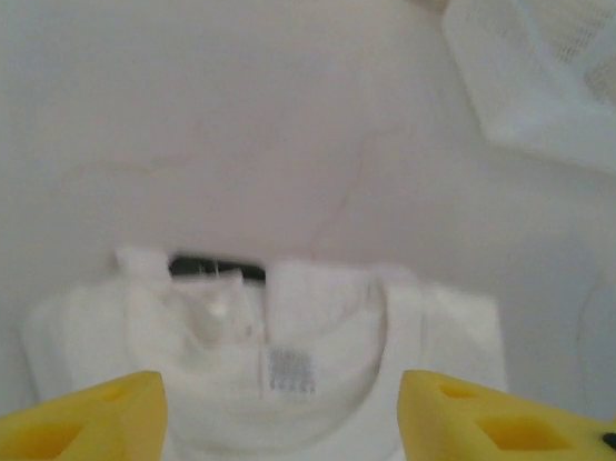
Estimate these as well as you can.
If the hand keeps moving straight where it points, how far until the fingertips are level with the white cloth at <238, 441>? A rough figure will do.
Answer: 6 cm.
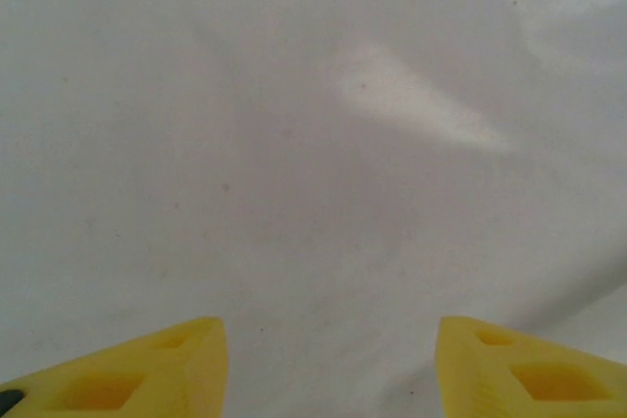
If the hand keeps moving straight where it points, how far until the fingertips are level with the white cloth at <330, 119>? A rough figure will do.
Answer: 7 cm.
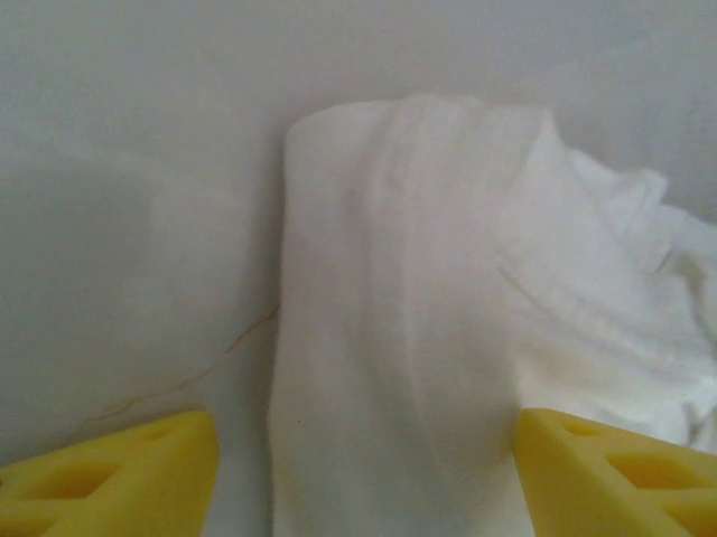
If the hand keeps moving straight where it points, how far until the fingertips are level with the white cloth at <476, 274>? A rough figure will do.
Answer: 2 cm.
